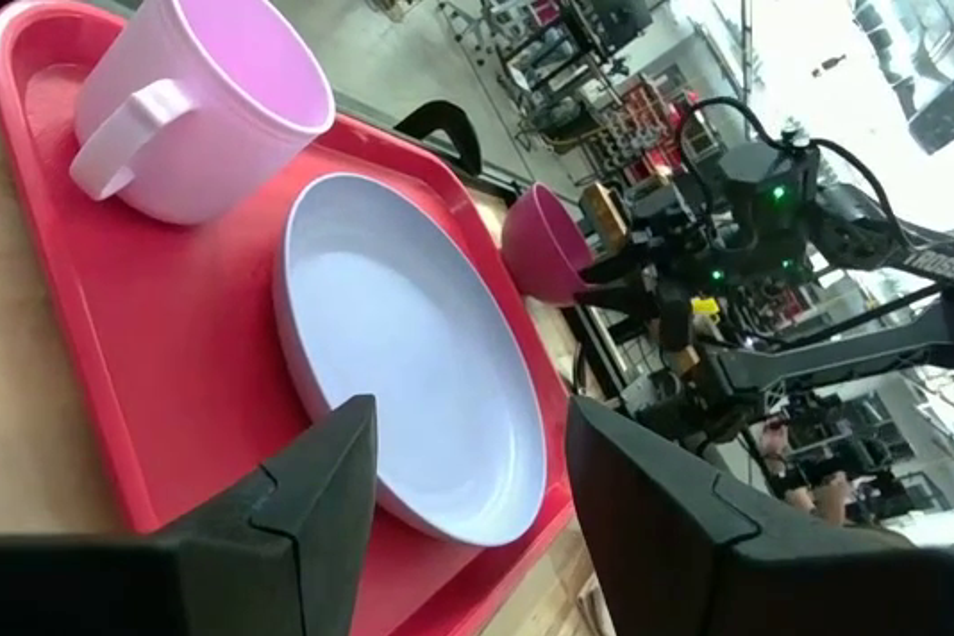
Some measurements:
I need the distance from the fingertips to the pink cup at (206, 104). Use cm. Digits only. 18.3
Which would be closer to the fingertips, the red plastic tray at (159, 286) or the plate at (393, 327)? red plastic tray
